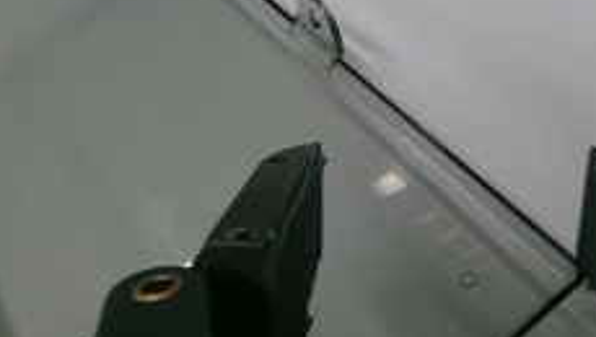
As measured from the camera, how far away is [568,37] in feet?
0.462

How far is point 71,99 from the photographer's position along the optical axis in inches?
7.22

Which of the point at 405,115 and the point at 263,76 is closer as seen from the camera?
the point at 405,115

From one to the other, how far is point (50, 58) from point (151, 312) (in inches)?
6.10

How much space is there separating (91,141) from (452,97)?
10.2 cm

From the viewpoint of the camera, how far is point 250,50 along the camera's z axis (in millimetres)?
172

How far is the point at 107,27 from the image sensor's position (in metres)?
0.197

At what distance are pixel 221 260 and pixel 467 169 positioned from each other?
7.8 centimetres

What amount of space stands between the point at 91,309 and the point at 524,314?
0.099 metres

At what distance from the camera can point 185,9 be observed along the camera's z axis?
0.628ft

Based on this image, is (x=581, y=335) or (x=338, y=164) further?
(x=338, y=164)

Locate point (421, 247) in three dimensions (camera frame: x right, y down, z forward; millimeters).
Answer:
(28, 18, 125)

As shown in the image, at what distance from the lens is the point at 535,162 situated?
126mm

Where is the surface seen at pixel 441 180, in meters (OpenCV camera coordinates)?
(0.035, 0.003, 0.132)

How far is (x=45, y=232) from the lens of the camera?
0.523ft

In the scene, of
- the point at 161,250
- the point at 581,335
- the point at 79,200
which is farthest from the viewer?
the point at 79,200

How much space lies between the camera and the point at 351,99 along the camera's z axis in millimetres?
152

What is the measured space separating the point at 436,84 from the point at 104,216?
0.093 metres

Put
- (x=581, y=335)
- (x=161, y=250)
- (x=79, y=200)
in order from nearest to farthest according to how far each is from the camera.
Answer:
(x=581, y=335) < (x=161, y=250) < (x=79, y=200)

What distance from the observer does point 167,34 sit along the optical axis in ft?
0.613

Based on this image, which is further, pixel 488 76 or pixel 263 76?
pixel 263 76

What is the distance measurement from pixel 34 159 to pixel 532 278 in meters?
0.140

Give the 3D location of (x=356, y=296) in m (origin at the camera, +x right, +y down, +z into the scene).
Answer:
(0.013, 0.028, 0.124)
